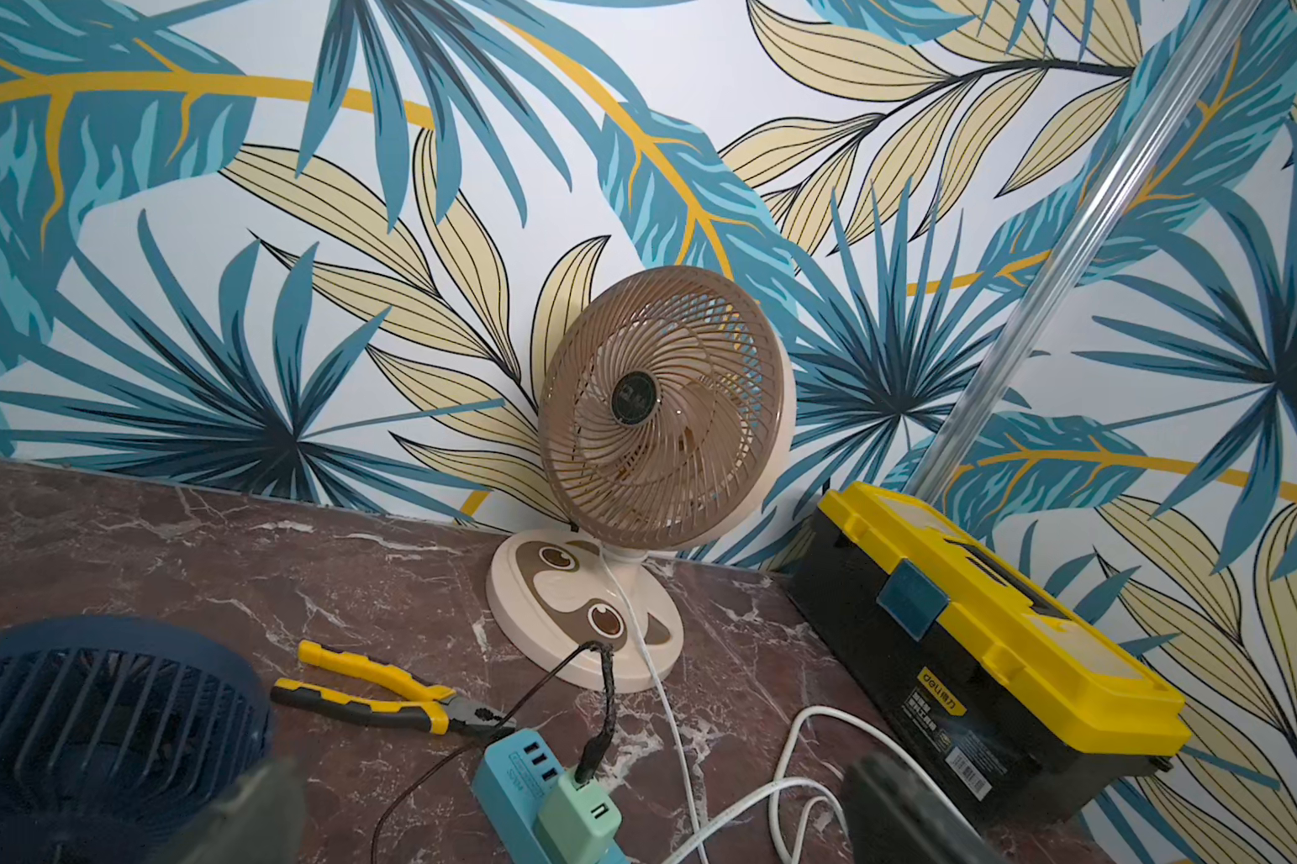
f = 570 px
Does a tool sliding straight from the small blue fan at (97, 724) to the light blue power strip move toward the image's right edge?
yes

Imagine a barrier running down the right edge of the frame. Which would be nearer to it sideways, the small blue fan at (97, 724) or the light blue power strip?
the light blue power strip

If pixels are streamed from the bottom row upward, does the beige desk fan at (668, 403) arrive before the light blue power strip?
no

